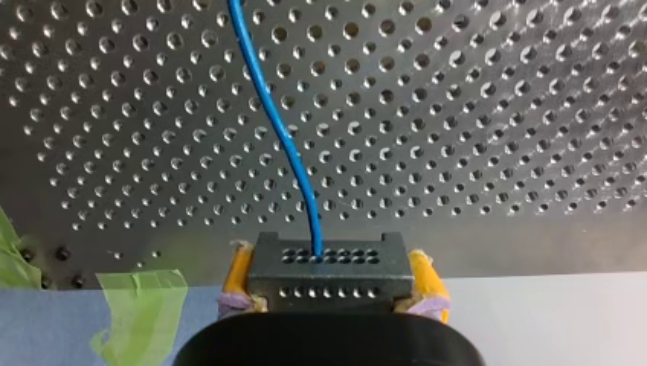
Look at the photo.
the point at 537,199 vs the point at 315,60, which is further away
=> the point at 537,199
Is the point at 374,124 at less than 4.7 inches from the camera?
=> no
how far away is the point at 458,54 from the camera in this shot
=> about 10.6 inches
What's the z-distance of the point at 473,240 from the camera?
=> about 13.5 inches
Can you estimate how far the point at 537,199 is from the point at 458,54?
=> about 4.8 inches
